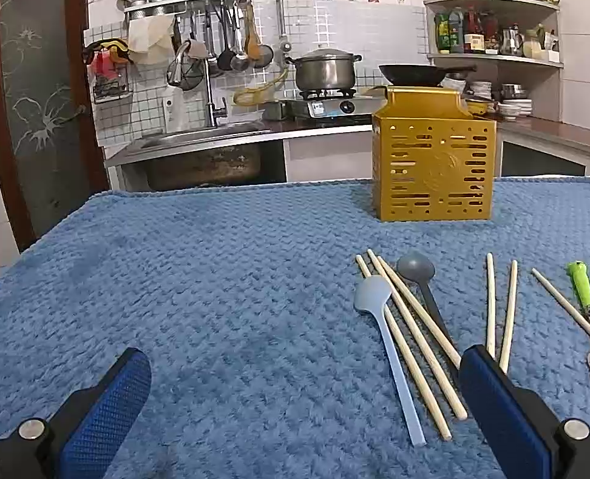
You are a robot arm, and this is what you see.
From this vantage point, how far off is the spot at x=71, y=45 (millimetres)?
1394 millimetres.
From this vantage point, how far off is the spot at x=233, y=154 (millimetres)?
1301 millimetres.
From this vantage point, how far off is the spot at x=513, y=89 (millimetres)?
1671 millimetres.
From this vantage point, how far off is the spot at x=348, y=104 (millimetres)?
1317 millimetres.
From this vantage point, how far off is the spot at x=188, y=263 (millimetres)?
392 millimetres.
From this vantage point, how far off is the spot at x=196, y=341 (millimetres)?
271 millimetres.
